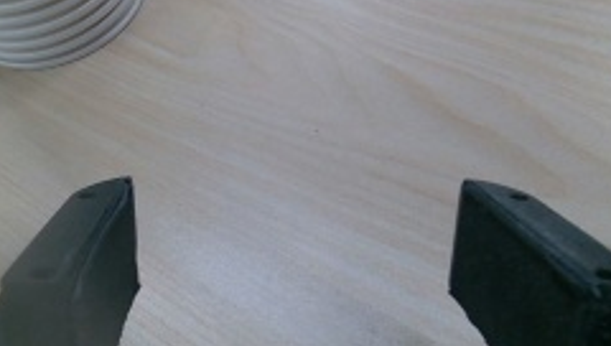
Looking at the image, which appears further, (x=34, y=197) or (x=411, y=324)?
(x=34, y=197)

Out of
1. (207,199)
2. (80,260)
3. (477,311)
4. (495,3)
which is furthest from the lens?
(495,3)

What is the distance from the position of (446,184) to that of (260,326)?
0.066 meters

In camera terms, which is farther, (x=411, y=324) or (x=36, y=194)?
(x=36, y=194)

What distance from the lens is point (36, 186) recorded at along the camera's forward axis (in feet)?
0.554

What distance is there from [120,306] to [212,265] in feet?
0.206

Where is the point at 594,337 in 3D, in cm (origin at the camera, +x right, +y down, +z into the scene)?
(3.6, 2.1, 7.3)

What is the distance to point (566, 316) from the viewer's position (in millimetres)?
75

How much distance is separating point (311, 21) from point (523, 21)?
71 mm

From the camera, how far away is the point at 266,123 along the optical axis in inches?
6.98

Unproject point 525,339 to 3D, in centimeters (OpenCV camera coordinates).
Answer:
(3.2, 2.4, 8.4)

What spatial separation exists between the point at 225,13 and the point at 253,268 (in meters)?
0.105

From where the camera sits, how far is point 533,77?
0.181 m

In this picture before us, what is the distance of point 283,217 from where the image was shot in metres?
0.158

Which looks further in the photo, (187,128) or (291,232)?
(187,128)

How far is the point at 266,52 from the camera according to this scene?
0.195 metres

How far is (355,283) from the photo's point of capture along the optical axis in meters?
0.146

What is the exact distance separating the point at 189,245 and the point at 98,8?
9.8 centimetres

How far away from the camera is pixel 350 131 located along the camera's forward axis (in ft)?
0.569

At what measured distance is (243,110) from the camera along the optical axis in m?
0.181

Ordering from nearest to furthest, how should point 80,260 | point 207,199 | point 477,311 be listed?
point 80,260 → point 477,311 → point 207,199

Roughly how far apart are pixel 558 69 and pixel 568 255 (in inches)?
4.76

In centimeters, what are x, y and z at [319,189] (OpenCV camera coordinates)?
(0.4, 0.5, 16.3)
